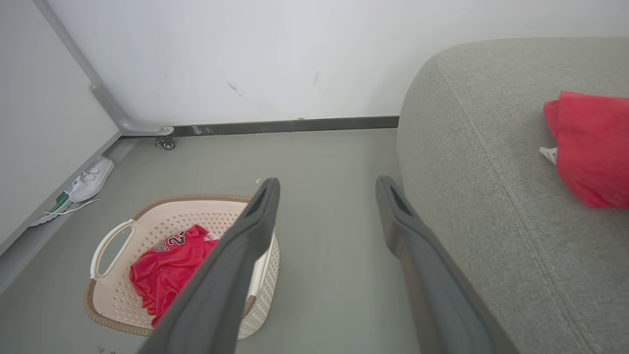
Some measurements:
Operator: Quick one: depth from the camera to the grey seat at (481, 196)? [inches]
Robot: 8.6
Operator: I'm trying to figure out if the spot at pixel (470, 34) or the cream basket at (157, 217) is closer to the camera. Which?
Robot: cream basket at (157, 217)
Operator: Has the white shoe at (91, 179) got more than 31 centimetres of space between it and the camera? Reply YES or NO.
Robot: YES.
